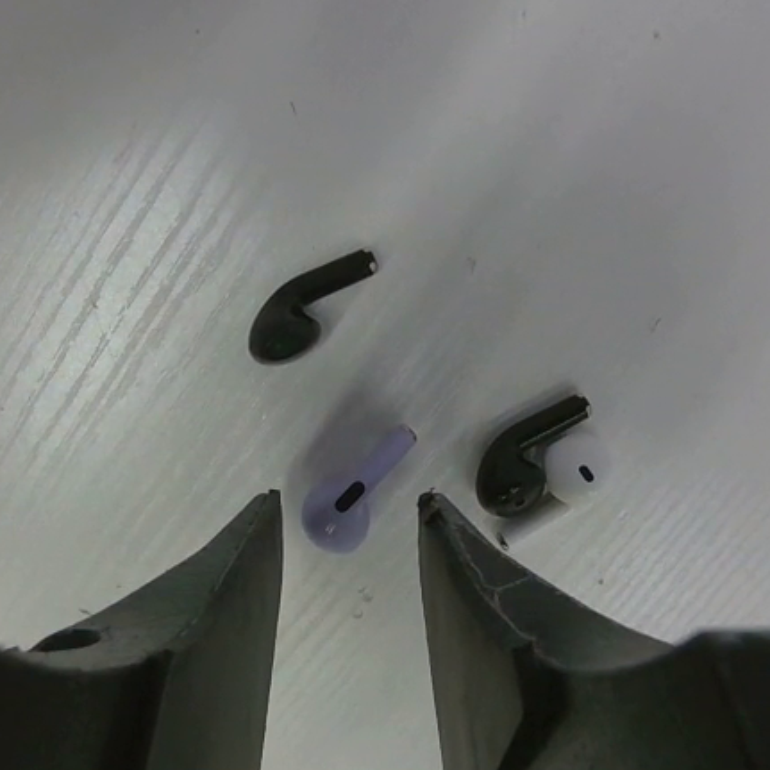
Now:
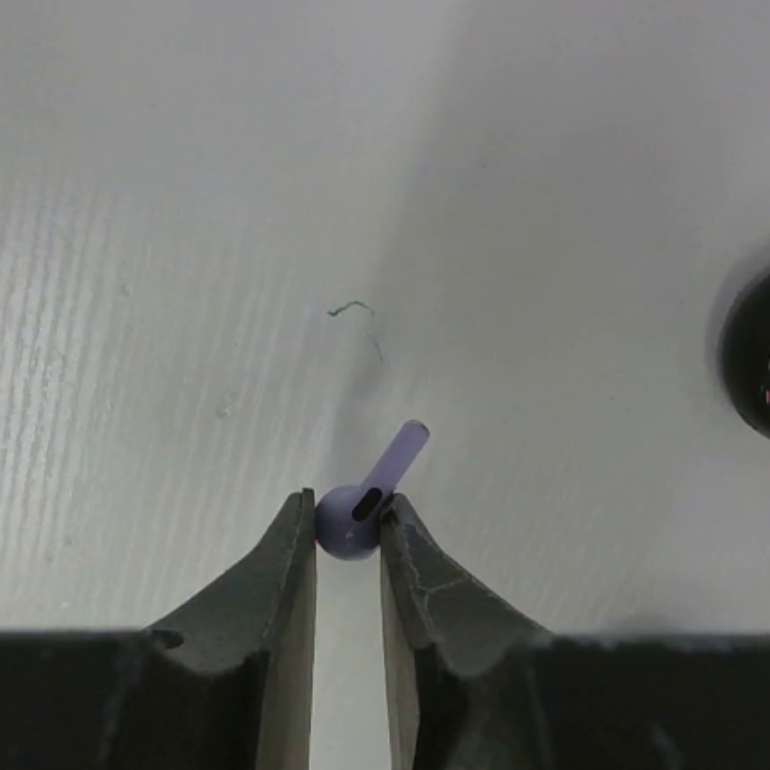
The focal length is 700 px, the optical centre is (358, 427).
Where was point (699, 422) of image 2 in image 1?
out of view
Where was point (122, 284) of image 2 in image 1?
out of view
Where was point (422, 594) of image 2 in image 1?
on the gripper
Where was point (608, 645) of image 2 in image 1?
on the gripper
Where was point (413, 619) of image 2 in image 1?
on the gripper
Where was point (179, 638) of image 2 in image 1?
on the gripper
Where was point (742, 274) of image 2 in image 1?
out of view
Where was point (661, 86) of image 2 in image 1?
out of view
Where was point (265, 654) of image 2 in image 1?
on the gripper
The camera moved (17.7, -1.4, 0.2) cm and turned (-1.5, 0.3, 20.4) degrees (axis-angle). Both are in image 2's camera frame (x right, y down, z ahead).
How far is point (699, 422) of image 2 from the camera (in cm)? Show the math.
Match in image 1: out of view, so can't triangulate
Depth ≈ 18.7 cm
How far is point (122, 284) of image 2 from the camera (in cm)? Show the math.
Match in image 1: out of view, so can't triangulate
Depth ≈ 16.0 cm
